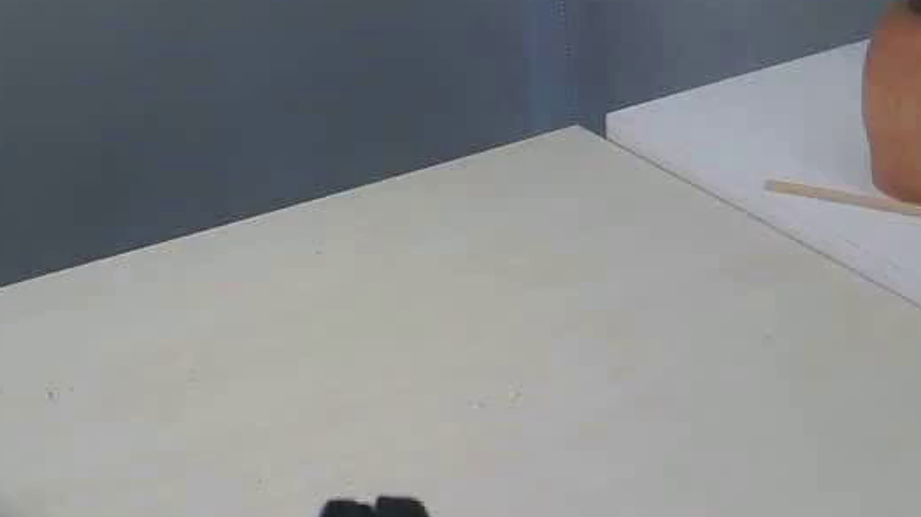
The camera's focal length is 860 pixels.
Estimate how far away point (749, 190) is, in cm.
56.3
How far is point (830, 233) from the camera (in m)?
0.50
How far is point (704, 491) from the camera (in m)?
0.36
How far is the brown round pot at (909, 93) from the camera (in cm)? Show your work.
True size: about 11.3 cm
Edges: (902, 0), (902, 200)
Size in pixels = 200 - 0 = 200 px
Distance from the camera = focal length * true size / size in pixels = 860 * 11.3 / 200 = 48.6 cm
